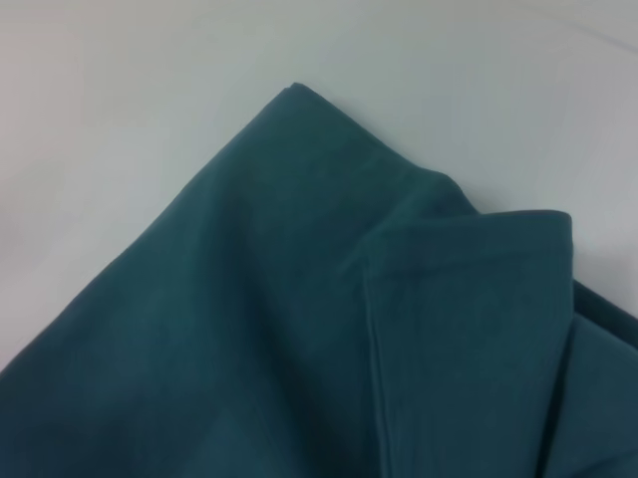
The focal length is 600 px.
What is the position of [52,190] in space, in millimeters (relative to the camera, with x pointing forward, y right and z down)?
(358, -160, -30)

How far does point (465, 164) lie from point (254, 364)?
0.482ft

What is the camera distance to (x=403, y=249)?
0.865 feet

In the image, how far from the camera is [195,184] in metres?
0.318

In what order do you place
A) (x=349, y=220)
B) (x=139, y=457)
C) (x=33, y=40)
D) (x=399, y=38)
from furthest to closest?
(x=33, y=40), (x=399, y=38), (x=349, y=220), (x=139, y=457)

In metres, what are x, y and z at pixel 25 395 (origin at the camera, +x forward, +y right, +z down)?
(0.268, -0.131, 0.068)

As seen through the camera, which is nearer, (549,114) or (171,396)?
(171,396)

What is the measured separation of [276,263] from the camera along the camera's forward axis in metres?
0.291

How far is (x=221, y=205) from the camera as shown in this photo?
30.7cm

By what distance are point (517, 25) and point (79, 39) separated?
0.290 metres

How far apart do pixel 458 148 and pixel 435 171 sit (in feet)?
0.069

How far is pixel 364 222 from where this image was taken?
29.5 cm

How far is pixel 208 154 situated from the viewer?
0.349 meters

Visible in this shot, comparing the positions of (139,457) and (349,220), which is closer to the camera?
(139,457)

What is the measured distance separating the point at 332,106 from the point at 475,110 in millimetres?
79

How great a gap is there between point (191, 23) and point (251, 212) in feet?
0.574

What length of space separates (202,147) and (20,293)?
0.411 feet

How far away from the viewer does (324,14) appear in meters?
0.391

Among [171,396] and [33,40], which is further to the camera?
[33,40]

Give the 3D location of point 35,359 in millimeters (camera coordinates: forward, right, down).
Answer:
(274, -130, 53)

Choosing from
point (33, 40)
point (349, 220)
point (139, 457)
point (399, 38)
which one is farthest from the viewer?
point (33, 40)

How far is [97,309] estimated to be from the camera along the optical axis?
284mm

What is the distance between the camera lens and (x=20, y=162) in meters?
0.373
